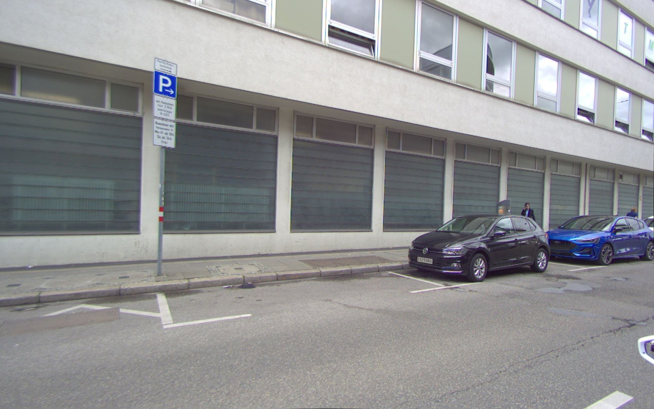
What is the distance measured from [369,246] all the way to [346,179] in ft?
7.36

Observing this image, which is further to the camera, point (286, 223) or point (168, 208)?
point (286, 223)

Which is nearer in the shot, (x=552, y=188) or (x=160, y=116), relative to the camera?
(x=160, y=116)

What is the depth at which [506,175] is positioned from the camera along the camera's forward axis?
591 inches

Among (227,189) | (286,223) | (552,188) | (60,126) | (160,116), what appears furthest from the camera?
(552,188)

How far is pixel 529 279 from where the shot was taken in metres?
7.22

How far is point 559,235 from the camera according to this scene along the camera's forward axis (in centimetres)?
1027

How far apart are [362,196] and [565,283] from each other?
19.7 ft

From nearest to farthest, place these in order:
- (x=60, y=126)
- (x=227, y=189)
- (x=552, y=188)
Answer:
(x=60, y=126) < (x=227, y=189) < (x=552, y=188)

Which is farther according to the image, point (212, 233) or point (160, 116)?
point (212, 233)

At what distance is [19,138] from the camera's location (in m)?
6.88

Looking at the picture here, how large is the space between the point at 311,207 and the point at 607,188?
19.2m

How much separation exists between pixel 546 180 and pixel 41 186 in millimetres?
19176

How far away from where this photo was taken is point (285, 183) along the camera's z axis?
9692 mm

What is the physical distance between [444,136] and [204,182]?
8.87 m

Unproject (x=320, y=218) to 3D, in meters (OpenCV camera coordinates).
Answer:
(-0.28, 0.36, 10.39)

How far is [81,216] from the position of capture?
7.50 m

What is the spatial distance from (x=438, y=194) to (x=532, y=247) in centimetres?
452

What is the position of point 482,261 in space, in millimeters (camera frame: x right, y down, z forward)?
(3428, 1163, 7498)

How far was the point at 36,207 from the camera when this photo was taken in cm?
707

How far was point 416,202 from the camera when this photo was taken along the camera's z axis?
1241cm

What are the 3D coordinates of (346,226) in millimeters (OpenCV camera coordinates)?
(564, 618, 10892)

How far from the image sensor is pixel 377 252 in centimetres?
1002
